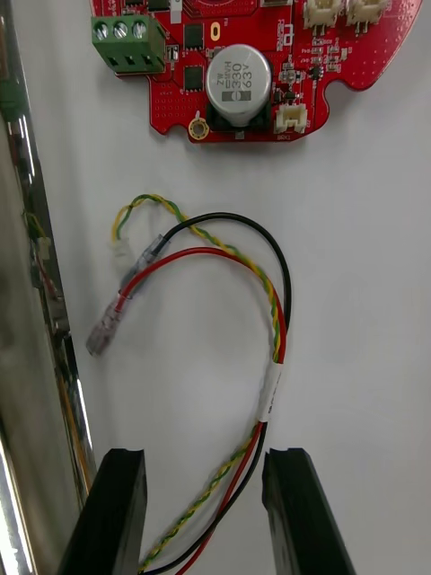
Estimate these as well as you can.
What's the camera's distance to the circuit board at x=243, y=54?

From the viewpoint of this photo, the circuit board at x=243, y=54 is 82 mm away.

Tell me how far it is between the circuit board at x=243, y=54 and the spot at pixel x=71, y=523.

Between the circuit board at x=243, y=54 and the spot at pixel x=71, y=523, the distance is 158 mm.

Need the farther of the spot at pixel x=187, y=15 and the spot at pixel x=256, y=375 from the camera.

Comparing the spot at pixel x=256, y=375 and the spot at pixel x=187, y=15, the more distant object is the spot at pixel x=256, y=375.

Work out how far the spot at pixel x=168, y=500 is from the camera's viewpoint.

The spot at pixel x=168, y=500 sits 140 mm from the camera.

How far is the spot at pixel x=187, y=15 located from the spot at pixel x=168, y=500?

The spot at pixel x=187, y=15 and the spot at pixel x=168, y=500 sit about 166 mm from each other.

How far into the scene is the spot at pixel x=71, y=523, counting from the camera?

Seen from the camera, the spot at pixel x=71, y=523 lies at a depth of 127 mm.

